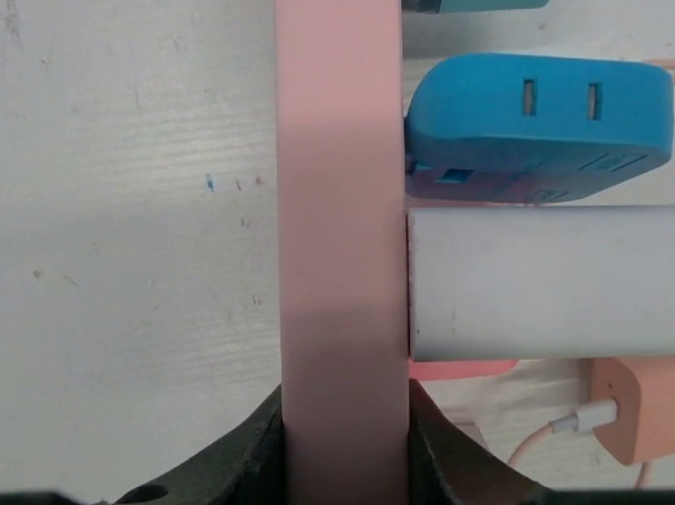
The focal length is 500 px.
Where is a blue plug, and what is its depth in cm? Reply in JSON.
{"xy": [507, 129], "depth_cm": 9.3}
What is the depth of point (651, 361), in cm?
17.7
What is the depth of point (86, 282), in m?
0.195
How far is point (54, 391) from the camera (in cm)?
20.5
